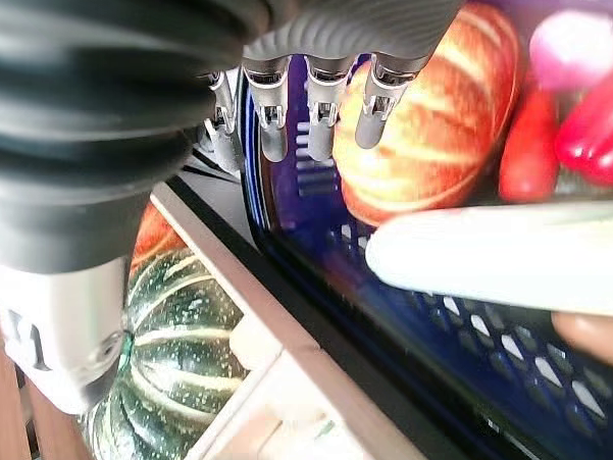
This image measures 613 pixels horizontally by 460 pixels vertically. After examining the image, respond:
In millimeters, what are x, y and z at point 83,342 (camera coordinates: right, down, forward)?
(-48, 24, 68)

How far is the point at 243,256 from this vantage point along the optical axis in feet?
1.106

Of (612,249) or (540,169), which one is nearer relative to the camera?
(612,249)

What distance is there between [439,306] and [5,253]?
352 millimetres

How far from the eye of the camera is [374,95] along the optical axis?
0.140 m

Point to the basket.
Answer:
(395,326)

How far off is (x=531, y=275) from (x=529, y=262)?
0.011m

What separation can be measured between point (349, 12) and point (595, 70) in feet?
1.039

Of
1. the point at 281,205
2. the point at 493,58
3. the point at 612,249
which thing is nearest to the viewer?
the point at 612,249

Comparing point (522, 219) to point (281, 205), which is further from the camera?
point (281, 205)

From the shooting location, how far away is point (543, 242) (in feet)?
0.830

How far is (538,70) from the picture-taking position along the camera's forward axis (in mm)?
302

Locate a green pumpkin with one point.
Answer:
(161, 357)

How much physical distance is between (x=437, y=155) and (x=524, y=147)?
86 millimetres

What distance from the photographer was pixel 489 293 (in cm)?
28.1

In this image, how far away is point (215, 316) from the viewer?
11.57 inches

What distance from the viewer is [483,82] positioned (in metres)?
0.300

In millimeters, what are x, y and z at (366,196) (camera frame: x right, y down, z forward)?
(65, -37, 354)

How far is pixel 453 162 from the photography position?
1.029 feet
